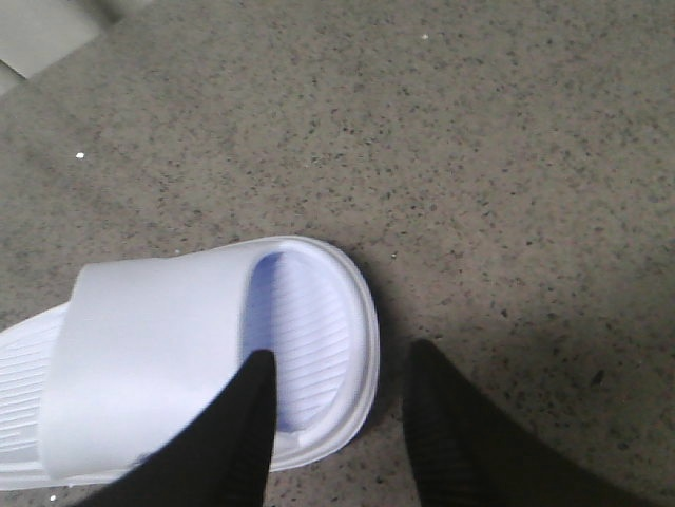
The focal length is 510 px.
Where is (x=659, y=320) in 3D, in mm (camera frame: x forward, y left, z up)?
(175, -107, -26)

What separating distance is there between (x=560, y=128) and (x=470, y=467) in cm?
18.8

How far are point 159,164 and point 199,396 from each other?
18.9 cm

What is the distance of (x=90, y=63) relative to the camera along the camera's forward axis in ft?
1.41

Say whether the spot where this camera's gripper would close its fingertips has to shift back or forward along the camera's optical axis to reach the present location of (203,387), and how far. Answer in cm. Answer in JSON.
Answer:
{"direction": "forward", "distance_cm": 7.1}

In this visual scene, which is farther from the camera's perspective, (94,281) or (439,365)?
(94,281)

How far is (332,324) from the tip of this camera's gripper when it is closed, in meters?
0.08

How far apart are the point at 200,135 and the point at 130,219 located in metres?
0.07

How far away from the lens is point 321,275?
0.21 m

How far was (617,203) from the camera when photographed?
0.20 metres

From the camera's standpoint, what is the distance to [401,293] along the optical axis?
0.22 meters

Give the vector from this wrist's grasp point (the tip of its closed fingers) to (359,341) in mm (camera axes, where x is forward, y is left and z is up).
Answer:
(70, -6, -4)

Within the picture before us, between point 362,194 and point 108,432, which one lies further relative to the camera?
point 362,194

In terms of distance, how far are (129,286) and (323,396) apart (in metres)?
0.09

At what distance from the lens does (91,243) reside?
324 millimetres

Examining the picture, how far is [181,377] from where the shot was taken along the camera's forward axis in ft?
0.62

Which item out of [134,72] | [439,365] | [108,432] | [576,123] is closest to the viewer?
[439,365]

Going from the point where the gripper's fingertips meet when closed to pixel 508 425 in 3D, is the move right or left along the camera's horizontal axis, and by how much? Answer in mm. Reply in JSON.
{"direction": "right", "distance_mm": 25}

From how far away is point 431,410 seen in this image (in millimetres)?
92

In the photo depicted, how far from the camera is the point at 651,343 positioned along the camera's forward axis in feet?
0.57

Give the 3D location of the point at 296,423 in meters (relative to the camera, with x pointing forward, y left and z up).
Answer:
(0.189, 0.016, -0.066)

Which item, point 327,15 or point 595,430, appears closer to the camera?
point 595,430

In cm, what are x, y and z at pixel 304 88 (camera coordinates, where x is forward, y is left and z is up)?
(30.4, 2.2, 9.0)

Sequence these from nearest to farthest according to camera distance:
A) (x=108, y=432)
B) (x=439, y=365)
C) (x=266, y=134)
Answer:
1. (x=439, y=365)
2. (x=108, y=432)
3. (x=266, y=134)

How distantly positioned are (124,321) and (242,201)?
0.332ft

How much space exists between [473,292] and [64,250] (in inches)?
10.30

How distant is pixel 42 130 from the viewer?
0.41 m
